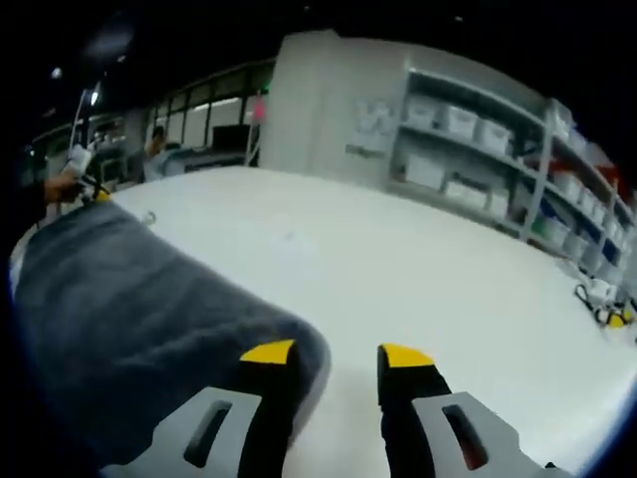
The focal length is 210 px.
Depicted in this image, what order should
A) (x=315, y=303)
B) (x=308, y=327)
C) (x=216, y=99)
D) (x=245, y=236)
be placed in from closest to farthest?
(x=308, y=327), (x=315, y=303), (x=245, y=236), (x=216, y=99)

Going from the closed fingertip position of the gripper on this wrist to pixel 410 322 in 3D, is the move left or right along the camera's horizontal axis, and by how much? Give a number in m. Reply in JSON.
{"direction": "right", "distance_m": 0.060}

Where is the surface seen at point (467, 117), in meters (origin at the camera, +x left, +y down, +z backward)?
(-1.120, -1.089, -1.225)

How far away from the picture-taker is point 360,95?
78.01 inches

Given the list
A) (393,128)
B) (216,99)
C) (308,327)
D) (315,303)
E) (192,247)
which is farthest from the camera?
(216,99)

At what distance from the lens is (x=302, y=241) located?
11.31 inches

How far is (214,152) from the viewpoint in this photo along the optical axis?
2.087m

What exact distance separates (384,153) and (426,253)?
2196mm

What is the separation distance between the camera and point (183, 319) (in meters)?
0.120

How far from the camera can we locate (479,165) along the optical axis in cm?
183.9

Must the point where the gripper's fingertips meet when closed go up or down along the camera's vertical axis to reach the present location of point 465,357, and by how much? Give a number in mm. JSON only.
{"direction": "down", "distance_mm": 37}

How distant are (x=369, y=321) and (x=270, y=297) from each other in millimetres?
88

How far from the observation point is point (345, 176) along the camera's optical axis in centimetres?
240.5

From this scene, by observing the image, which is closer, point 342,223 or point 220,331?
point 220,331

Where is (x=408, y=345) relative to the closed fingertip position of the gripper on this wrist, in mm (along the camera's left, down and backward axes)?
(-50, 22, -22)

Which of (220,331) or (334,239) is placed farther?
(334,239)

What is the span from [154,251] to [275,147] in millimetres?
2624

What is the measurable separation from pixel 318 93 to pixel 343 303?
264.2 centimetres

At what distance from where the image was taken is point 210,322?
125 millimetres

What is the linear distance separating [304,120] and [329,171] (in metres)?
0.724

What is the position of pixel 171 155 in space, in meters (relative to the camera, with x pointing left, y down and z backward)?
(1.739, -1.014, -1.648)

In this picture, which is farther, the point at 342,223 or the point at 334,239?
the point at 342,223

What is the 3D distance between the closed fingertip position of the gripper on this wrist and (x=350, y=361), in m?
0.023

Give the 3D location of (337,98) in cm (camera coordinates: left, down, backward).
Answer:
(-7.6, -179.9, -206.2)

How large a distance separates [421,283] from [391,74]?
2.645 metres

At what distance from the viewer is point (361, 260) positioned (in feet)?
0.872

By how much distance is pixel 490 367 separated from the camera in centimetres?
12.3
